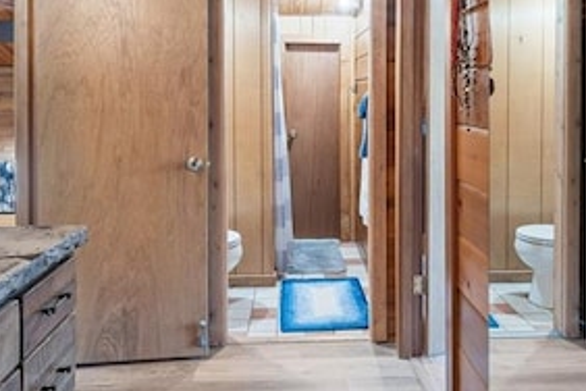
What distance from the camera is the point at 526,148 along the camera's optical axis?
132 centimetres

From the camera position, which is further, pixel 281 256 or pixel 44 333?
pixel 281 256

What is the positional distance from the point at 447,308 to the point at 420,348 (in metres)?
0.87

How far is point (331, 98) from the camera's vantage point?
491 cm

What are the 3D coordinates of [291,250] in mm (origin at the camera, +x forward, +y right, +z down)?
(4527, 3, 413)

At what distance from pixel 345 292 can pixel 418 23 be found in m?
1.85

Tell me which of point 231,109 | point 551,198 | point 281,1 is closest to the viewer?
point 551,198

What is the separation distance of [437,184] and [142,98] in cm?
142

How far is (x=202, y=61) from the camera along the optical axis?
8.21 ft

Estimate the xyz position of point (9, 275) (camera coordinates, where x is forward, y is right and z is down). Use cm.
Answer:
(124, -61, 16)

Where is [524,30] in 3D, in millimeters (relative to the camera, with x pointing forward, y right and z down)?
(1236, 565, -403)

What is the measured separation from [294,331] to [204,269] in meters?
0.66

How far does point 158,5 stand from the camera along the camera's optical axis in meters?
2.45

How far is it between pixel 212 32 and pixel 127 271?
3.96 feet

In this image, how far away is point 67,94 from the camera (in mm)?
2495

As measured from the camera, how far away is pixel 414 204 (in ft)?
8.43

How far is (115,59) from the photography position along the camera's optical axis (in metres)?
2.48

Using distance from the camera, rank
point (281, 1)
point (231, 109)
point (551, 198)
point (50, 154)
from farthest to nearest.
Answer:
point (281, 1), point (231, 109), point (50, 154), point (551, 198)

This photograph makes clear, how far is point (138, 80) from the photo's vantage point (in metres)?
2.50

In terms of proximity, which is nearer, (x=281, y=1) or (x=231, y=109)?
(x=231, y=109)

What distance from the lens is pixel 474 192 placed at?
1585 mm

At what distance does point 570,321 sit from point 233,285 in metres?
2.73

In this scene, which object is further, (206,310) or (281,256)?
(281,256)
